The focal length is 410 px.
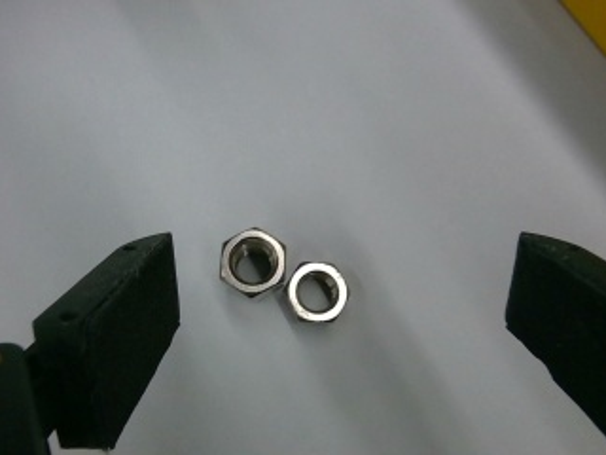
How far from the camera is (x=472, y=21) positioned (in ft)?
0.640

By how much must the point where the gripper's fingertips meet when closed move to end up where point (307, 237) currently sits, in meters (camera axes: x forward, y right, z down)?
(0.047, -0.008, -0.002)

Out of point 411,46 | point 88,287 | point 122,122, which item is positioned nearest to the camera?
point 88,287

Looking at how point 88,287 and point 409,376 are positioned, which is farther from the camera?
point 409,376

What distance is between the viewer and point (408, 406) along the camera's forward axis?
0.476 ft

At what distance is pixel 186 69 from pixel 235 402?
13.5 cm

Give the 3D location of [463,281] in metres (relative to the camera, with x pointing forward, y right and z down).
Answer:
(0.159, 0.062, 0.021)

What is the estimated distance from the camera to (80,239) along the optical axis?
0.501 ft

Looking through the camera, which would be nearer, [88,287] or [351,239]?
[88,287]

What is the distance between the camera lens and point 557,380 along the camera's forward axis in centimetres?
8.4

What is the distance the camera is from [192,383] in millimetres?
142

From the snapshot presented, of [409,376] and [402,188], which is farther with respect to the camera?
[402,188]

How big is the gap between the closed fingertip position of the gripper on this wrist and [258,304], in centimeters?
5.1

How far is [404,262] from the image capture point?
0.160 meters

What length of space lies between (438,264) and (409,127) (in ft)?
0.196

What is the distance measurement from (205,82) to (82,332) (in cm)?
13.6

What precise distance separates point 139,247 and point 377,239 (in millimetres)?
97

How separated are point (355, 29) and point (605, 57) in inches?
4.78

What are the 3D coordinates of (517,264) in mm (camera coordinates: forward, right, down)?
(96, 50, 9)

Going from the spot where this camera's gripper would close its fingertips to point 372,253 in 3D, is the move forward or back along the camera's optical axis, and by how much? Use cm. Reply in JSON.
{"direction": "forward", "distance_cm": 4.8}

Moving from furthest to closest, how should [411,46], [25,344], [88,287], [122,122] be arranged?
1. [411,46]
2. [122,122]
3. [25,344]
4. [88,287]

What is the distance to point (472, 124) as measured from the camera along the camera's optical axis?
0.588 ft

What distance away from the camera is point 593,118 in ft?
0.607

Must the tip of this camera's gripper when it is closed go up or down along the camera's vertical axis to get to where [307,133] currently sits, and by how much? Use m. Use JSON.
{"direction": "up", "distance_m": 0.046}

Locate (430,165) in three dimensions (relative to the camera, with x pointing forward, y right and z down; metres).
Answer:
(0.172, 0.054, -0.026)

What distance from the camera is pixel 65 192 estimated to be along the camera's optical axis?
0.157 metres

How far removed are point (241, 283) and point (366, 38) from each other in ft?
0.412
